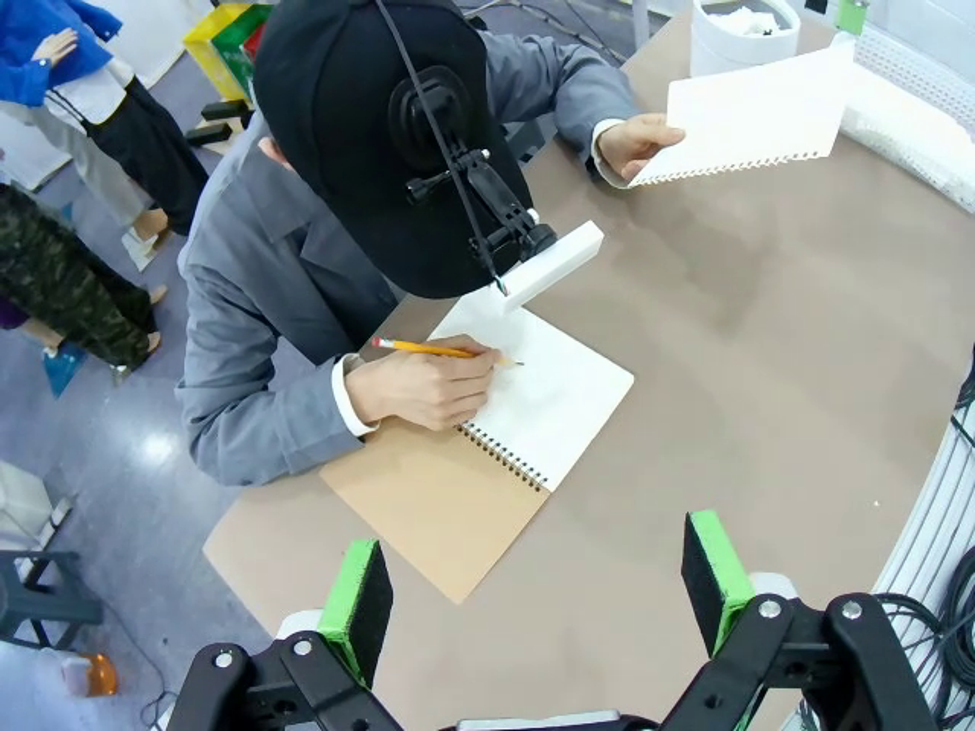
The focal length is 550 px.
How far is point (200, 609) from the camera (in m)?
1.443
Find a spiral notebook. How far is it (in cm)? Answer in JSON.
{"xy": [451, 495], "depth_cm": 53.6}
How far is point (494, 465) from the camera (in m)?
0.538
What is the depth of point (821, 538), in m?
0.444
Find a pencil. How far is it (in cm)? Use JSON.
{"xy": [415, 346], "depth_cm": 51.1}
